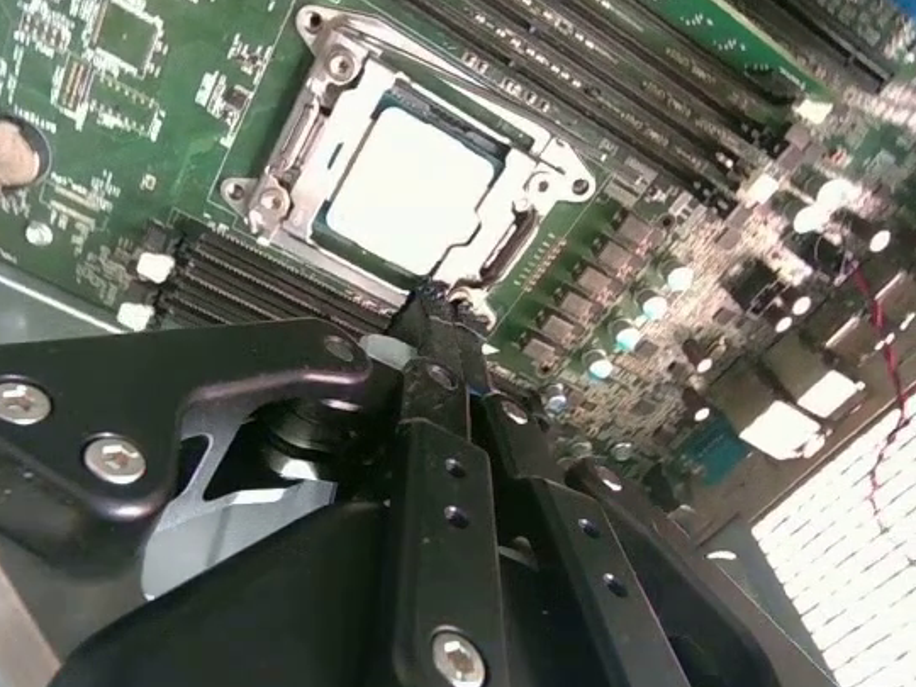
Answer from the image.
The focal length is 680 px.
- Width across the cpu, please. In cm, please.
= 4.2
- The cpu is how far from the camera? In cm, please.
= 20.4
